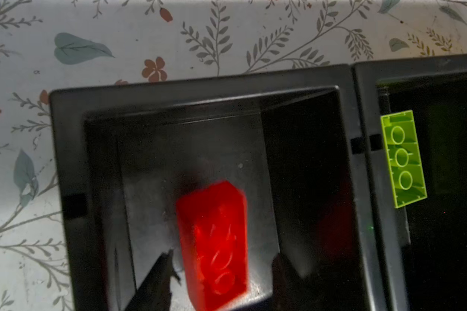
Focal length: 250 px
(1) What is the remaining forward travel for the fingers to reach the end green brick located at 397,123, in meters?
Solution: Still 0.106 meters.
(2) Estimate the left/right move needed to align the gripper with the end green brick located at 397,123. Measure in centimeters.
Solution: About 13.3 centimeters right.
